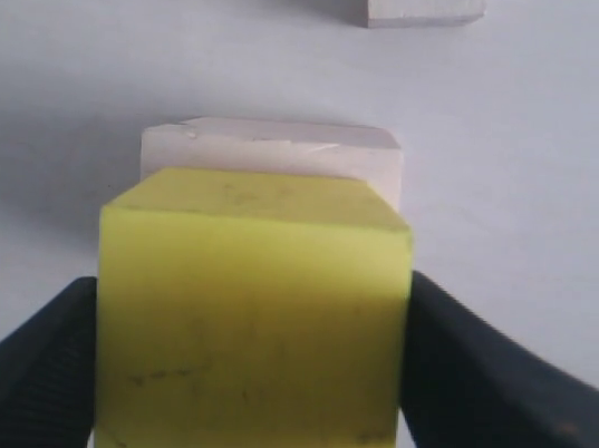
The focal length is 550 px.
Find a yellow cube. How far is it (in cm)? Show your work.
Position in the image: (255, 289)
Opposite edges: (98, 308), (403, 315)
Apparent size = sqrt((403 - 98)**2 + (315 - 308)**2) = 305 px
Actual size ~ 5.7 cm
Distance = focal length * actual size / apparent size = 550 * 5.7 / 305 = 10.3 cm
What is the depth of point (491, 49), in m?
0.223
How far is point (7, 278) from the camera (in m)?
0.289
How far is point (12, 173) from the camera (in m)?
0.280
